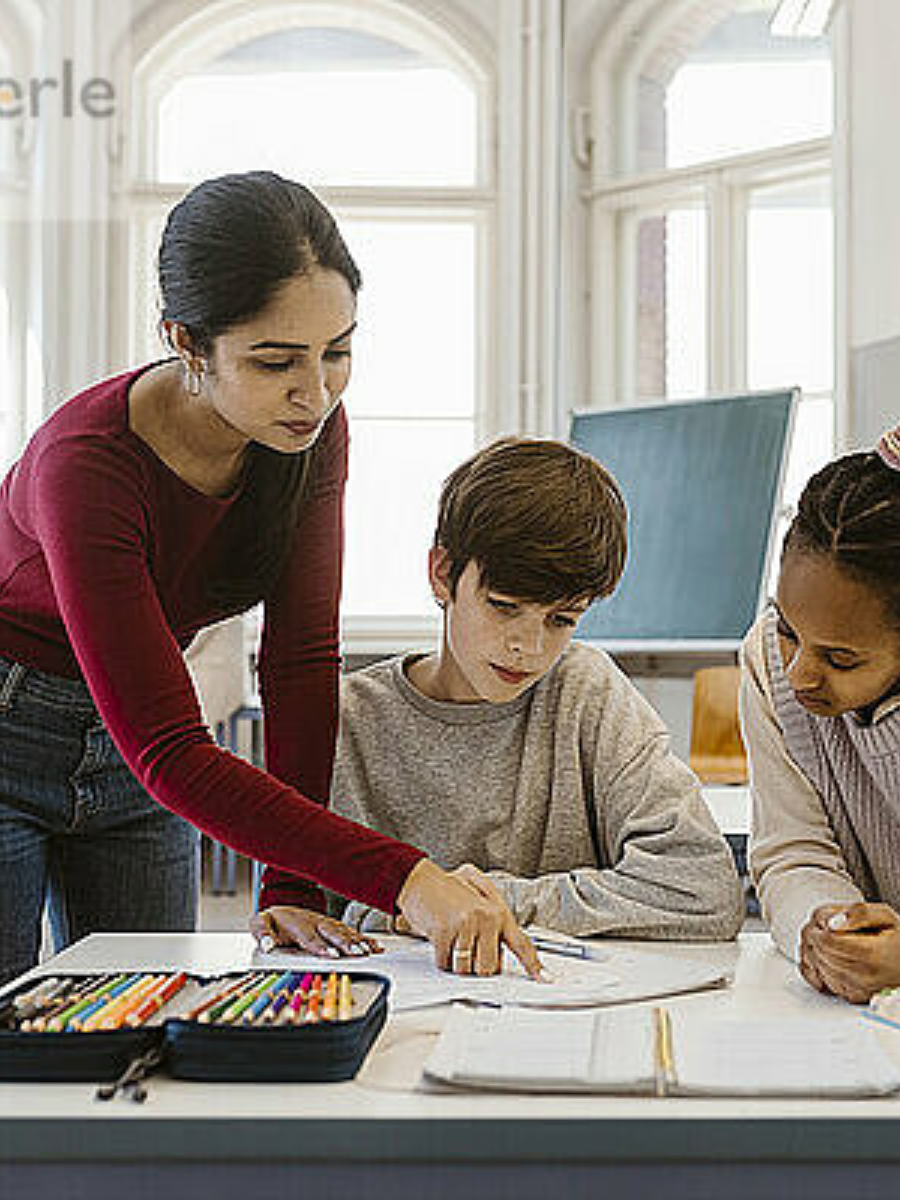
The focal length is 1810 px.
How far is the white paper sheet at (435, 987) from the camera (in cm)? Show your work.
Edge pixels: (251, 966), (734, 966)
Actual size across the view ≈ 35.4 cm
Size in the image = 734 - 251 = 483 px
Depth = focal length · actual size / size in the image = 1810 · 35.4 / 483 = 132.7 cm
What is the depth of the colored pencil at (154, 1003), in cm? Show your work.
Edge pixels: (180, 973), (134, 1025)
Actual size across the view ≈ 4.3 cm
Size in the image = √((180 - 134)² + (1025 - 973)²) = 69 px
Depth = focal length · actual size / size in the image = 1810 · 4.3 / 69 = 112.8 cm
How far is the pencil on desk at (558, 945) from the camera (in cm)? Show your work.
Edge pixels: (531, 941), (594, 953)
Actual size across the view ≈ 5.1 cm
Size in the image = √((594 - 531)² + (953 - 941)²) = 64 px
Depth = focal length · actual size / size in the image = 1810 · 5.1 / 64 = 144.2 cm
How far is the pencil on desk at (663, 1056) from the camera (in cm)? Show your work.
Edge pixels: (662, 1008), (667, 1094)
Actual size across the view ≈ 5.0 cm
Size in the image = √((667 - 662)² + (1094 - 1008)²) = 86 px
Depth = focal length · actual size / size in the image = 1810 · 5.0 / 86 = 105.2 cm
